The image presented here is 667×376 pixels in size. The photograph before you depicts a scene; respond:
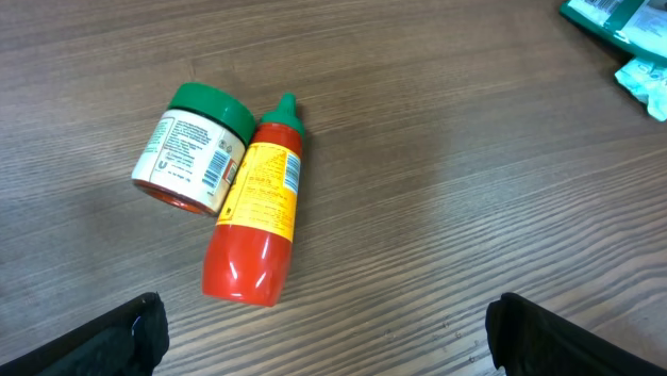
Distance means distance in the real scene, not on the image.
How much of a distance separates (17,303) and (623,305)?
0.546 metres

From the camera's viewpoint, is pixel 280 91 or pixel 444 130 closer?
pixel 280 91

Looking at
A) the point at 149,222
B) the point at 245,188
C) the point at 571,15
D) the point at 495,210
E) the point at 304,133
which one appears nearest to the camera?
the point at 245,188

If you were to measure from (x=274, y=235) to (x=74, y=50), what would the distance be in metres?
0.250

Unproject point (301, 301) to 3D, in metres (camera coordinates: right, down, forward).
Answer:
(-0.027, 0.096, 0.290)

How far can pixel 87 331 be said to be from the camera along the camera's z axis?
69mm

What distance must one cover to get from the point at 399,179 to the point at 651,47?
0.354 m

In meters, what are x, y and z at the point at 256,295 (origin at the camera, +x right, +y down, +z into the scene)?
(-0.053, 0.074, 0.236)

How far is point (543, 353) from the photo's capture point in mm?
77

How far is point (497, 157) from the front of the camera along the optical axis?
0.368 m

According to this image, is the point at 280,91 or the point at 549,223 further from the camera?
the point at 549,223

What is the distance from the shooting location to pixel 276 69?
1.111 feet

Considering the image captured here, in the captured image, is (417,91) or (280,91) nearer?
(280,91)

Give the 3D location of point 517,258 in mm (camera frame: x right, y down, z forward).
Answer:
(184, 70, 343)

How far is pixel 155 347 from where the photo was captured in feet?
0.297

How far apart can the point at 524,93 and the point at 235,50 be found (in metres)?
0.325

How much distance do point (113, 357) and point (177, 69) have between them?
11.81 inches

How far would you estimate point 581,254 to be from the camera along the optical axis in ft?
1.183

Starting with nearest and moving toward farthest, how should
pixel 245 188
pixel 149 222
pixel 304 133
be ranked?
pixel 245 188 → pixel 149 222 → pixel 304 133

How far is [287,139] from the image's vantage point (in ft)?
0.912

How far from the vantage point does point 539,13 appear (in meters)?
0.436

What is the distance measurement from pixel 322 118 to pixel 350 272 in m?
0.147

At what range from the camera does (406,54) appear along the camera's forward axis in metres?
0.376
